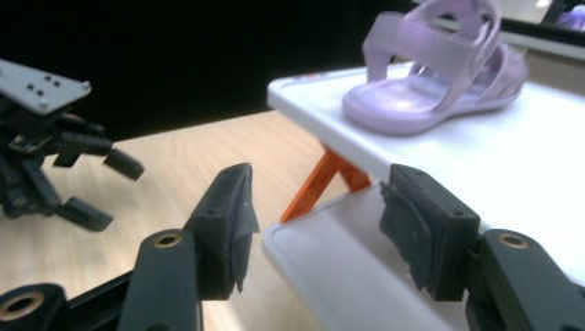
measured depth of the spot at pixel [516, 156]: 6.7 inches
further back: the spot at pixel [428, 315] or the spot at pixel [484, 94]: the spot at pixel [428, 315]
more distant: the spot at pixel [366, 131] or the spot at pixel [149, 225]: the spot at pixel [149, 225]
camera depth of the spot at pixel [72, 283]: 10.3 inches
